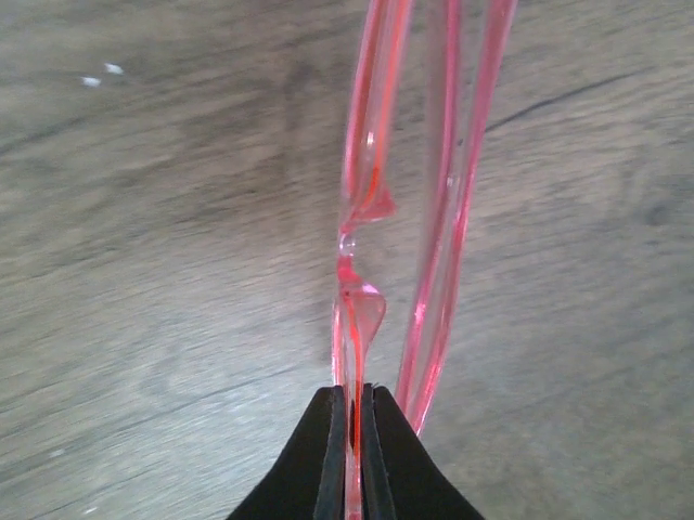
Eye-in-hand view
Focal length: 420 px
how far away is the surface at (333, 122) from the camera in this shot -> ~14.2 centimeters
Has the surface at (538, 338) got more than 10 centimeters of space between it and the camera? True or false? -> True
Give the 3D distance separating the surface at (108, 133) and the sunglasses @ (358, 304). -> ~10.1 centimeters
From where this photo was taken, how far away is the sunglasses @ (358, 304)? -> ~15.7 centimeters
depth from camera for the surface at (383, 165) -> ~14.7 centimeters
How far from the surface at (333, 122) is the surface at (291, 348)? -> ~8.3 centimeters
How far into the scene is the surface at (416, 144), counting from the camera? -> ~14.7 centimeters
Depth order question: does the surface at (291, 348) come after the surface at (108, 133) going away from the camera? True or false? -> True
